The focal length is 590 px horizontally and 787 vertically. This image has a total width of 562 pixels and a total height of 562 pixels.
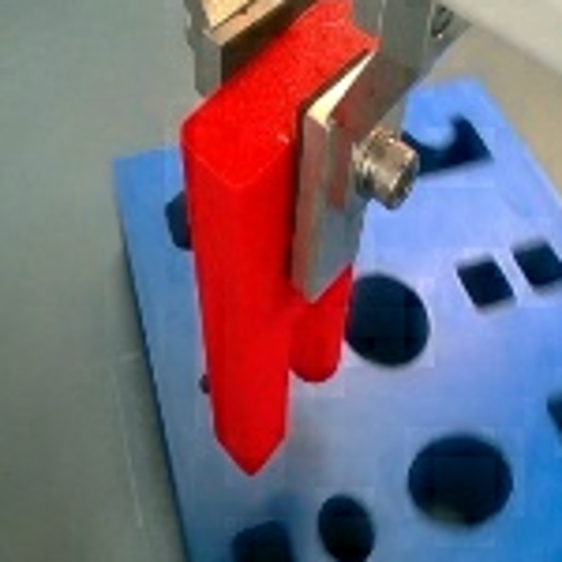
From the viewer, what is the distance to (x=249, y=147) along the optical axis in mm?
120

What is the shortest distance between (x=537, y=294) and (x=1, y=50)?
1.304 ft

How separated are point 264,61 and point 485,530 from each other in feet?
0.549

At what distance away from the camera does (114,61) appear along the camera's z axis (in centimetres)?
44.9

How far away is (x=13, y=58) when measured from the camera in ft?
1.455

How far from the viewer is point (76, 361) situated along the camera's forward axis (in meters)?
0.311

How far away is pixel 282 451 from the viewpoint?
0.239 m

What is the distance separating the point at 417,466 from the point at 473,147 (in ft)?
0.554

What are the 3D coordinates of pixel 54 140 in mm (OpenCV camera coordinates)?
(-156, -72, 399)

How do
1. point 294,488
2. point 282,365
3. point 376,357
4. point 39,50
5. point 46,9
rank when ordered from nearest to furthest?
point 282,365, point 294,488, point 376,357, point 39,50, point 46,9

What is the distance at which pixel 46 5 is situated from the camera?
481mm

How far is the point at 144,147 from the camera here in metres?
0.402

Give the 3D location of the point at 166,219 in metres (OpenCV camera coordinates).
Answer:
(-0.059, -0.024, 0.302)

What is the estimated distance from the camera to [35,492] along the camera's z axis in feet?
0.891

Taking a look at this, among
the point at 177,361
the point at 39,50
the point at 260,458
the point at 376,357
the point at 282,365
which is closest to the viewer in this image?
the point at 282,365

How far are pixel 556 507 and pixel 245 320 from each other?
0.164 metres

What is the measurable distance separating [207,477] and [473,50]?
14.66 inches

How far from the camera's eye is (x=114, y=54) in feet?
1.489

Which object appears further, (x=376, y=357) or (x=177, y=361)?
(x=376, y=357)

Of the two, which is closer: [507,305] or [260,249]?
[260,249]

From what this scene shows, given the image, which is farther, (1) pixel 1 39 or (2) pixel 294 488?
(1) pixel 1 39

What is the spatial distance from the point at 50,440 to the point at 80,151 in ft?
0.550

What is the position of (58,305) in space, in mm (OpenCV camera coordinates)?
(-128, 10, 329)
